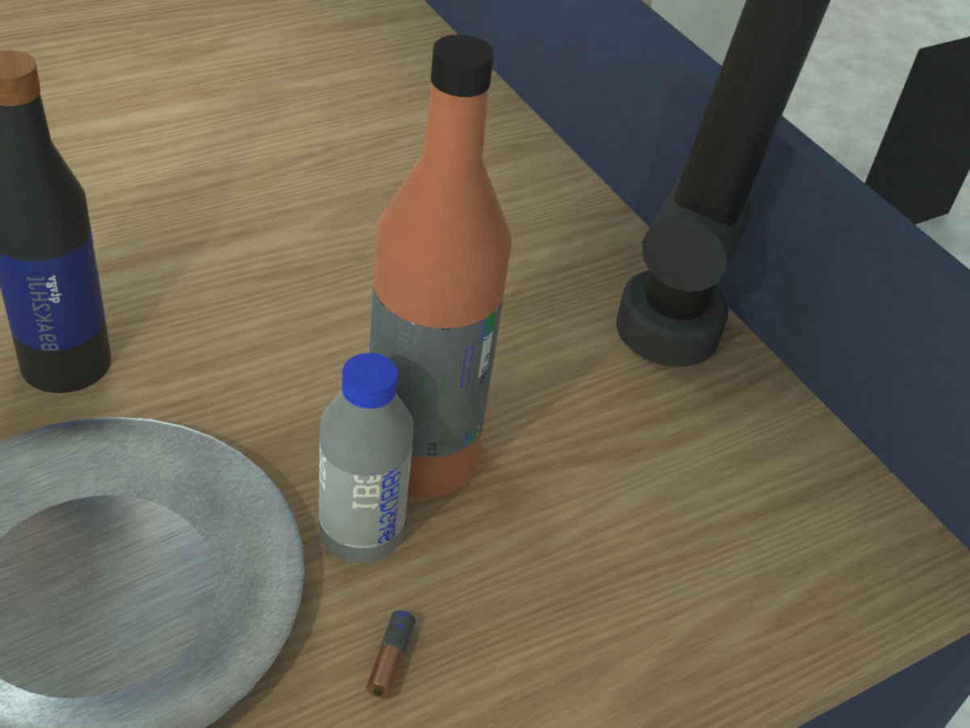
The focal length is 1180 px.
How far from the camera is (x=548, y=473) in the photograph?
31.09 inches

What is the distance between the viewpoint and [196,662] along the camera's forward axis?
654 millimetres

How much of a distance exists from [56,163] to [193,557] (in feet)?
0.807

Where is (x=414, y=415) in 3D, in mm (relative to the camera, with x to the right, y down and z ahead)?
(-42, 31, 710)

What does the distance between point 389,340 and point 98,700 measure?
250mm

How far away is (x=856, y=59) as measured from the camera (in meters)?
2.711

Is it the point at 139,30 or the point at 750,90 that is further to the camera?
the point at 139,30

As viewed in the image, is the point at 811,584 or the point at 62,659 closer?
the point at 62,659

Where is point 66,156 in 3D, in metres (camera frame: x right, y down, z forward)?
(-0.346, -0.171, 0.978)

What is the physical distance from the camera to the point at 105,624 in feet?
2.196

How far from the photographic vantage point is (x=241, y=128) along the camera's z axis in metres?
1.033

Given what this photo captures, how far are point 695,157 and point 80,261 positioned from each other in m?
0.399

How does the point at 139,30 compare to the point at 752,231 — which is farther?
the point at 139,30

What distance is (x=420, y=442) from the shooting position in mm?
726

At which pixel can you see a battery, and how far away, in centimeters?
(390, 654), 66.4 centimeters

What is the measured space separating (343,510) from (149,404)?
0.187 meters

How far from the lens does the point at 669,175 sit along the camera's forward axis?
0.949 metres

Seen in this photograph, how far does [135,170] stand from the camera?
3.199ft
